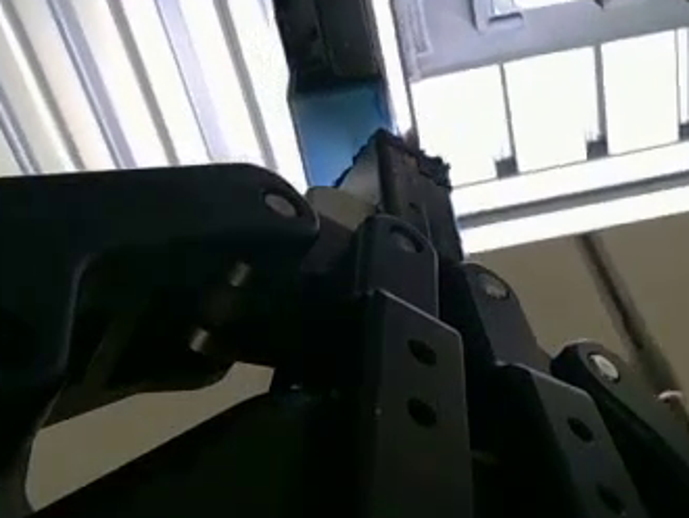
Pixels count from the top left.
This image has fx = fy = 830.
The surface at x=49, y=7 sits 31.1 cm from the camera.
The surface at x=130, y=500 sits 7.2 cm from the camera.
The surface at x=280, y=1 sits 16.0 cm from the camera.
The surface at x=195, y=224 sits 9.9 cm from the camera.
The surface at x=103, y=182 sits 9.8 cm from the camera.
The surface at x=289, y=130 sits 34.1 cm from the camera.
